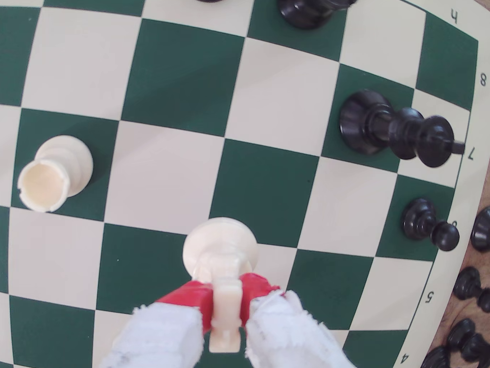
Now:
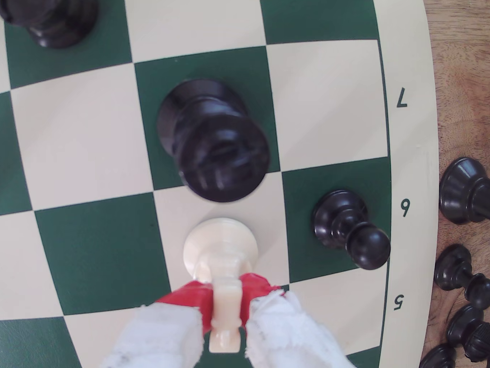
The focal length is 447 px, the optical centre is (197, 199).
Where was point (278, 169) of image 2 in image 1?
[396, 171]
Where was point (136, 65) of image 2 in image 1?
[340, 65]
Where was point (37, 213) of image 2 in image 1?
[227, 140]
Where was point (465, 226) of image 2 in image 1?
[481, 255]
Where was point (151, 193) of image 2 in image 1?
[318, 157]
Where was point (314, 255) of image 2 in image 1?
[395, 243]
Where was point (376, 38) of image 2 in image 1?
[469, 110]
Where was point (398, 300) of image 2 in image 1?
[429, 295]
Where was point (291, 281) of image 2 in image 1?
[377, 256]
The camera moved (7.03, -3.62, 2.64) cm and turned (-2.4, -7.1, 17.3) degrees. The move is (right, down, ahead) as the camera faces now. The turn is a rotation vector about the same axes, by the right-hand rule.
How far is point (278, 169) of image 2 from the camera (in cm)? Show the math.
Match in image 1: (396, 171)
Lens distortion: too large to triangulate
Estimated depth ≈ 12.8 cm
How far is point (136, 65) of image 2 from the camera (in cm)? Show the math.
Match in image 1: (340, 65)
Lens distortion: too large to triangulate
Estimated depth ≈ 11.7 cm
